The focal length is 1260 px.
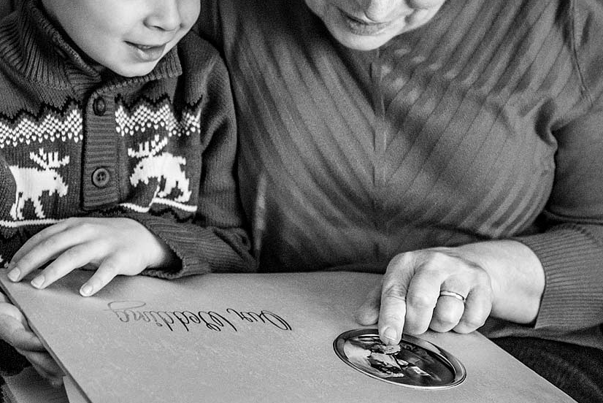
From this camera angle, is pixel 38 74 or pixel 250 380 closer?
pixel 250 380

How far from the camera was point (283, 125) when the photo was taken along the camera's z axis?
131 cm

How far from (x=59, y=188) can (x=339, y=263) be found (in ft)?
1.00

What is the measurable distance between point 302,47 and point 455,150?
0.63 ft

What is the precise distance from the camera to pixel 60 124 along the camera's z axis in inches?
48.0

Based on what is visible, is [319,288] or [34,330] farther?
[319,288]

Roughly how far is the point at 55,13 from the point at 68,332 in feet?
1.27

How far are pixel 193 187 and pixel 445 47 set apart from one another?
296 millimetres

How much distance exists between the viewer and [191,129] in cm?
129

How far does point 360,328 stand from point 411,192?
0.27 meters

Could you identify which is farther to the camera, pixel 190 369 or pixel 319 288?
pixel 319 288

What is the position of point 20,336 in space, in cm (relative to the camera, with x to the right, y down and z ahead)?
(-24, 11, 105)

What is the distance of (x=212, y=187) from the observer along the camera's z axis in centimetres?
131

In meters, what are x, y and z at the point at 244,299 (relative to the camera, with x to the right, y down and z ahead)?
(-0.05, 0.08, 1.09)

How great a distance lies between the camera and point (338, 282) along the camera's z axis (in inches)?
45.8

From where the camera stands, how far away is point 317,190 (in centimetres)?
131

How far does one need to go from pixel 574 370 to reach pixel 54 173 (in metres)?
0.55

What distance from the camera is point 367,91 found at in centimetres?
129

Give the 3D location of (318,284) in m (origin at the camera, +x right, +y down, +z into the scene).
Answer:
(0.02, 0.08, 1.15)

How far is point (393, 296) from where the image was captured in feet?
3.56

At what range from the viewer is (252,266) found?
1323mm
